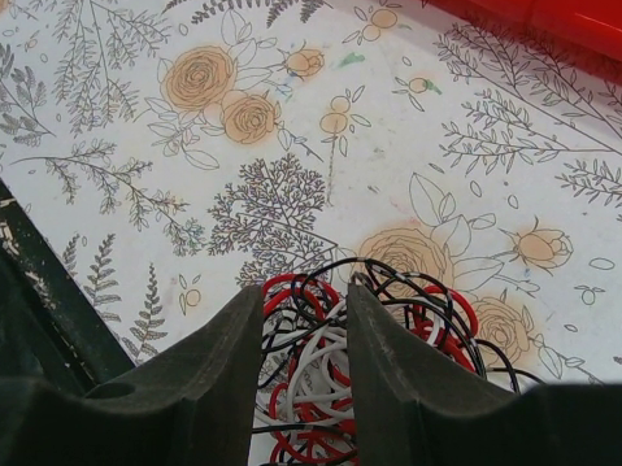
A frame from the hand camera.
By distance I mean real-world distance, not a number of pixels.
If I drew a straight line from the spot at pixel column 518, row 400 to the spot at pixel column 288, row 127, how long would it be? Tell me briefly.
roughly 21.6 centimetres
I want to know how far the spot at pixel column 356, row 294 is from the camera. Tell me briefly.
Looks like 13.4 centimetres.
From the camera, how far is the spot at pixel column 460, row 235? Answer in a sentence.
It's roughly 20.6 centimetres from the lens.
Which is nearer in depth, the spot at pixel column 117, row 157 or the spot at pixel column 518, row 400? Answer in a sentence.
The spot at pixel column 518, row 400 is in front.
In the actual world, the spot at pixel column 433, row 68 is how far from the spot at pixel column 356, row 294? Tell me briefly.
Estimated: 14.3 centimetres.
